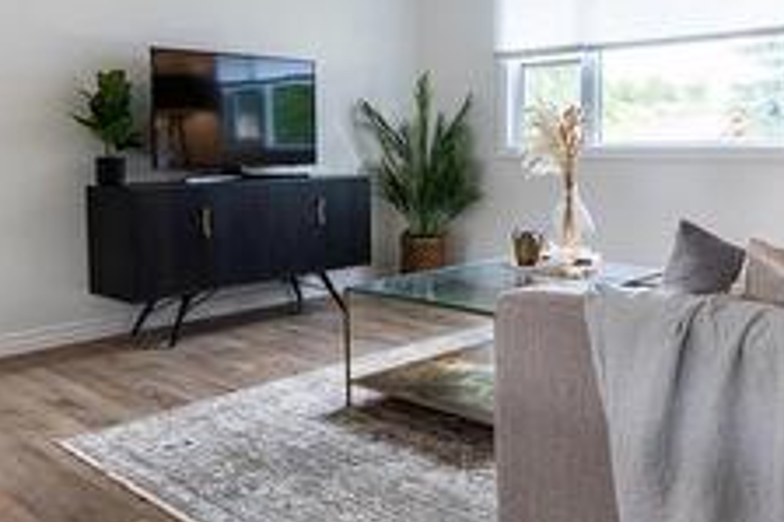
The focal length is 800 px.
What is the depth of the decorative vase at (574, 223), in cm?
291.2
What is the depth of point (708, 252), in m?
1.479
